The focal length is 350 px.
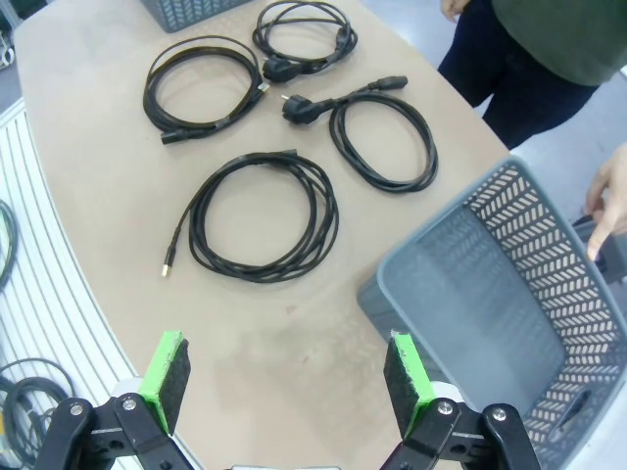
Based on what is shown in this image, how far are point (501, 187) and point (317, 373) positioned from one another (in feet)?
0.99

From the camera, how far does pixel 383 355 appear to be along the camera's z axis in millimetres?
389

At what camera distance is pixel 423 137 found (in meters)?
0.47

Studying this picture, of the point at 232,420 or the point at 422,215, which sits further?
the point at 422,215

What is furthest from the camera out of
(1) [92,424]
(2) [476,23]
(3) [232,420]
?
(2) [476,23]

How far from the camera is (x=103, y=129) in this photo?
42.8cm

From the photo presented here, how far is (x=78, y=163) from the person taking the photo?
411mm

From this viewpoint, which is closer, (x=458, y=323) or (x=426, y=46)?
(x=458, y=323)

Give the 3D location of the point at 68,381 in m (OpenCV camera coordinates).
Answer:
(-0.405, 0.228, 0.459)

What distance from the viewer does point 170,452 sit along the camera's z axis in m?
0.08

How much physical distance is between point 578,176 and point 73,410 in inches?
84.87

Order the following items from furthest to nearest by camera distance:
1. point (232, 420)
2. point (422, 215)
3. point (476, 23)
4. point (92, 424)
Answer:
1. point (476, 23)
2. point (422, 215)
3. point (232, 420)
4. point (92, 424)

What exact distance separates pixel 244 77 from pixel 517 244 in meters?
0.44

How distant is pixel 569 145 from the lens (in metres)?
1.60

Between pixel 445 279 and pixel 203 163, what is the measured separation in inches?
13.15

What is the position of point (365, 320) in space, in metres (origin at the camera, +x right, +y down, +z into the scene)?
(0.060, 0.088, 0.398)

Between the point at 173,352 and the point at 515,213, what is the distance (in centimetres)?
39.9

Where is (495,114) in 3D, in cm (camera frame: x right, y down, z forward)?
(48.9, -34.8, 83.2)

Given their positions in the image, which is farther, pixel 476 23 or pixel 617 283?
pixel 617 283

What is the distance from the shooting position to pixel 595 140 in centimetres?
165.3

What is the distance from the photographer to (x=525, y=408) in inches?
15.00

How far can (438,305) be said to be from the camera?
1.336 ft

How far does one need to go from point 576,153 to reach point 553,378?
181.3 centimetres
